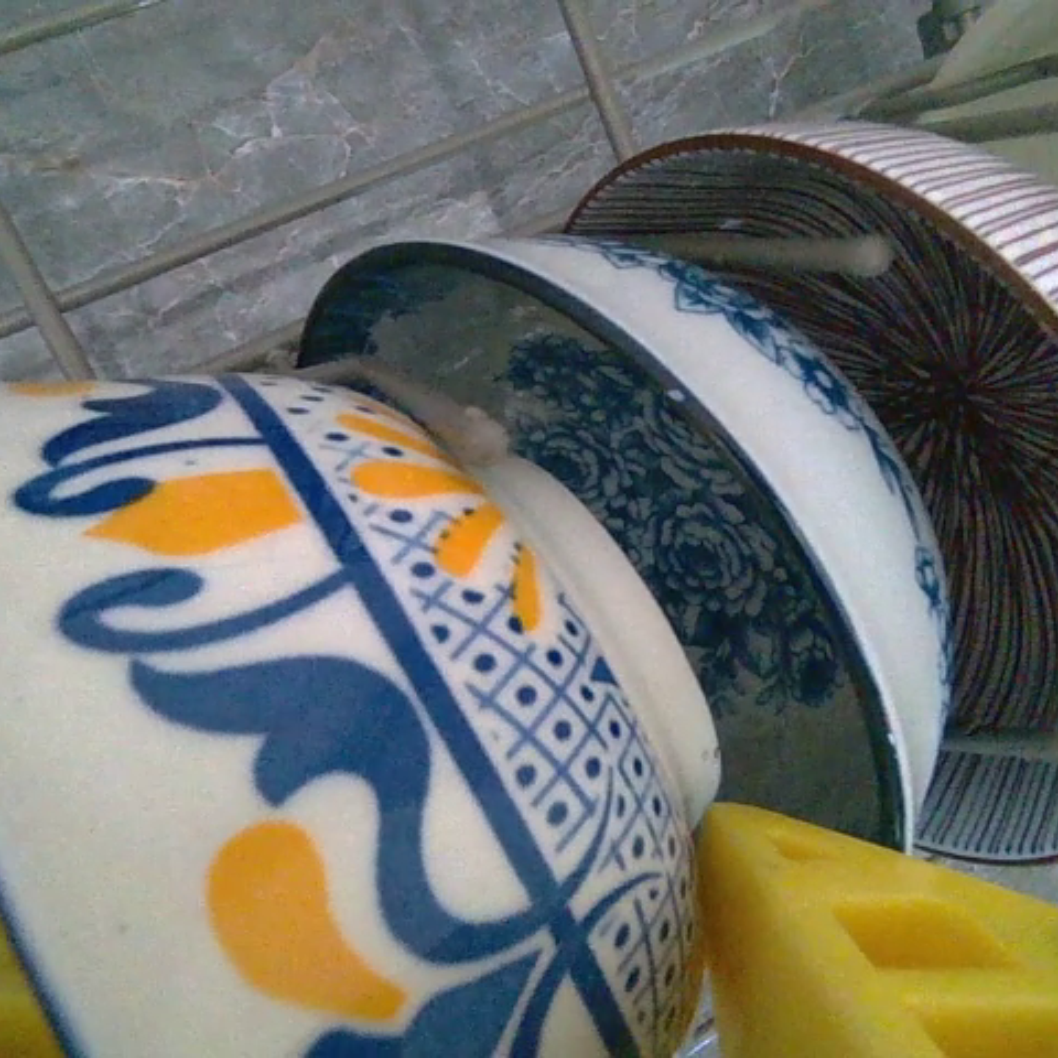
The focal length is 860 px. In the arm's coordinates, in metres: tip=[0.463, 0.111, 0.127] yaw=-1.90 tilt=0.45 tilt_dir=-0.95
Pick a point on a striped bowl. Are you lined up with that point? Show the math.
Striped bowl: pixel (1052, 486)
Where the gripper would land: (512, 845)
Gap right in the picture: about 0.084 m
Gap up in the picture: about 0.037 m
Picture right, in the arm's axes = (cos(yaw), sin(yaw)) = (cos(-1.90), sin(-1.90)) = (-0.323, -0.946)
Picture up, in the arm's axes = (-sin(yaw), cos(yaw)) = (0.946, -0.323)
Move = gap right * picture right + gap up * picture up = 0.084 * (-0.323, -0.946) + 0.037 * (0.946, -0.323) = (0.008, -0.091) m
Target = tip + move = (0.463, 0.111) + (0.008, -0.091) = (0.471, 0.020) m
Distance to move = sqrt(0.008^2 + (-0.091)^2) = 0.091 m
Lined up (within 0.02 m)? 0.091 >= 0.02, so no
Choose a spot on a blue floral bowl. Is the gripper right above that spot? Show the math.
Blue floral bowl: pixel (765, 552)
Where the gripper would land: (512, 845)
Gap right in the picture: about 0.023 m
Gap up in the picture: about 0.032 m
Picture right, in the arm's axes = (cos(yaw), sin(yaw)) = (cos(-1.90), sin(-1.90)) = (-0.323, -0.946)
Picture up, in the arm's axes = (-sin(yaw), cos(yaw)) = (0.946, -0.323)
Move = gap right * picture right + gap up * picture up = 0.023 * (-0.323, -0.946) + 0.032 * (0.946, -0.323) = (0.023, -0.032) m
Target = tip + move = (0.463, 0.111) + (0.023, -0.032) = (0.486, 0.079) m
Distance to move = sqrt(0.023^2 + (-0.032)^2) = 0.039 m
Lined up (within 0.02 m)? 0.039 >= 0.02, so no
